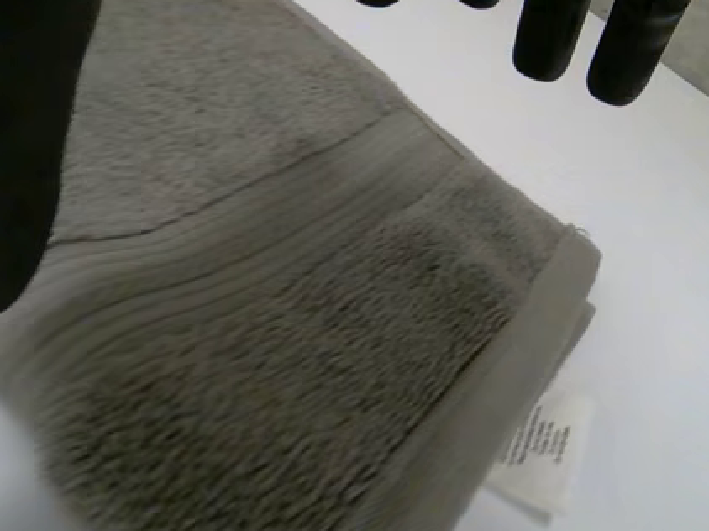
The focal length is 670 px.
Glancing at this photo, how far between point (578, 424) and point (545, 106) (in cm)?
22.2

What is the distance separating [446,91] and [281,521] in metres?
0.253

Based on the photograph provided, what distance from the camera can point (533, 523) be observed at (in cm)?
19.0

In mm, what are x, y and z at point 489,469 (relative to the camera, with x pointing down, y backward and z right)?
(58, -192, 39)

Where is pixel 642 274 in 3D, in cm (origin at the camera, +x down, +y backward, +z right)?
(0.4, -30.1, 13.1)

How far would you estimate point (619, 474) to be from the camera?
8.49 inches

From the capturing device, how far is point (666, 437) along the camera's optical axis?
0.236 meters

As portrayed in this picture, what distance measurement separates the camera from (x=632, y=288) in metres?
0.290

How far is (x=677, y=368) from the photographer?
26.5 centimetres

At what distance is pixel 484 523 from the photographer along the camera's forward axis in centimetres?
18.3

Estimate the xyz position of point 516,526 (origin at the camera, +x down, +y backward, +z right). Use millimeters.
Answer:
(73, -187, 45)

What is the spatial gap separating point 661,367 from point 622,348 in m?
0.018

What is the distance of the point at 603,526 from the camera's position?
0.200 meters

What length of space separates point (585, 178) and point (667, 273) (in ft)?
0.209

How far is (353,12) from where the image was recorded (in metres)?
0.370

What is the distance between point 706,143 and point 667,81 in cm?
9.0

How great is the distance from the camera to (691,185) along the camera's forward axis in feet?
1.305
